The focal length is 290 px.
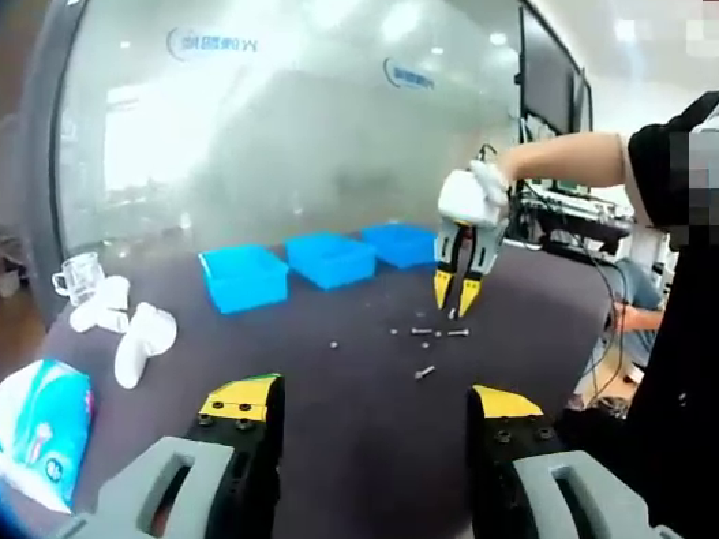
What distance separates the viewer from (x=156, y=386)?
8.85 inches

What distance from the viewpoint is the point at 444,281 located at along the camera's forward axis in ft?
1.261

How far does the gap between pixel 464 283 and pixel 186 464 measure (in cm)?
36.4

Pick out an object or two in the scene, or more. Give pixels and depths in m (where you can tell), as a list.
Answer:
- tissue pack (38,422)
- screws (420,332): 0.344 m
- blue bins (332,259): 0.460 m
- glass cup (79,276)

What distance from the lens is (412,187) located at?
96.5 cm

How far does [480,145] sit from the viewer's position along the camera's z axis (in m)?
1.128

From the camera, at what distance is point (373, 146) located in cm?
82.4

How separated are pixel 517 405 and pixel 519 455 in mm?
27

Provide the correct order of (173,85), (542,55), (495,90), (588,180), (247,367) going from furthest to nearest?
(495,90) > (542,55) > (173,85) > (588,180) > (247,367)

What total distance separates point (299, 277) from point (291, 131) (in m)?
0.401

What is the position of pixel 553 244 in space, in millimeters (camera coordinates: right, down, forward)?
(554, -68, 696)

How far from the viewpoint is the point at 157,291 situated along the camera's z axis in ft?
1.427

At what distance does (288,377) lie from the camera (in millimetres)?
267

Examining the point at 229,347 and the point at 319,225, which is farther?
the point at 319,225

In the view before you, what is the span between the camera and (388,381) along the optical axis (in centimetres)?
26.5

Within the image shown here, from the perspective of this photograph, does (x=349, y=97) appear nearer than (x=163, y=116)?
No

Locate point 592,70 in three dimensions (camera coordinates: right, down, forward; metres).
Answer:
(2.520, -2.199, 1.802)

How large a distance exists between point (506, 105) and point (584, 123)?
7.473 ft
